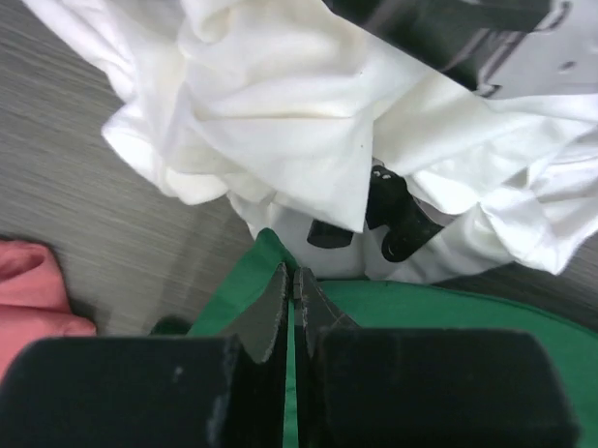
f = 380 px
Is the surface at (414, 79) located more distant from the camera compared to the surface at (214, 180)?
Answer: no
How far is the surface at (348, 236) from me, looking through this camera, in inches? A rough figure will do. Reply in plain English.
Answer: The distance between the lens and the surface at (348, 236) is 10 inches.
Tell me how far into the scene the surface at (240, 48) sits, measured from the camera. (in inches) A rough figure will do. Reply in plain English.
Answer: The range from the camera to the surface at (240, 48) is 5 inches.
